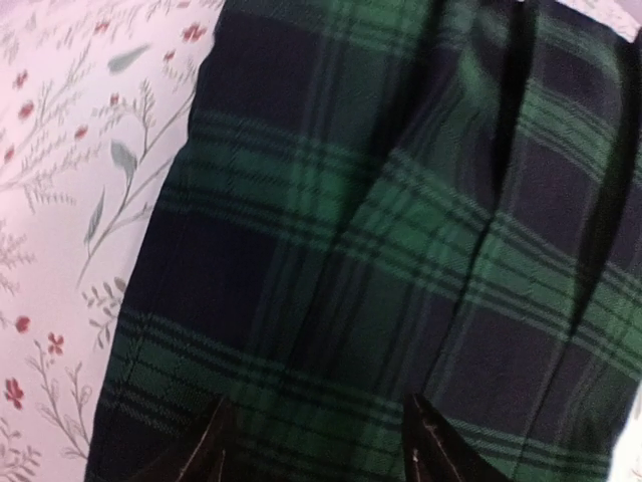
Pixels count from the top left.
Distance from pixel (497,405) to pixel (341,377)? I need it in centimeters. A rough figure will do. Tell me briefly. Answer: The vector from pixel (341,377) to pixel (497,405) has a length of 6 centimeters.
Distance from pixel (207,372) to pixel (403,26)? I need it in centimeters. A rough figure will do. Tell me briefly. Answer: The vector from pixel (403,26) to pixel (207,372) has a length of 16 centimeters.
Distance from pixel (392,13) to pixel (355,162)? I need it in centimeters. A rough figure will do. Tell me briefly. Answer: The vector from pixel (355,162) to pixel (392,13) has a length of 7 centimeters.
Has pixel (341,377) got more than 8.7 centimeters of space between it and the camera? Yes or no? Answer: Yes.
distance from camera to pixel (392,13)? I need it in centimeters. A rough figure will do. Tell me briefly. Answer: The range from the camera to pixel (392,13) is 12 centimeters.
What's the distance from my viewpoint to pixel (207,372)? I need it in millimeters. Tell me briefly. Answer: Pixel (207,372) lies at roughly 118 millimeters from the camera.
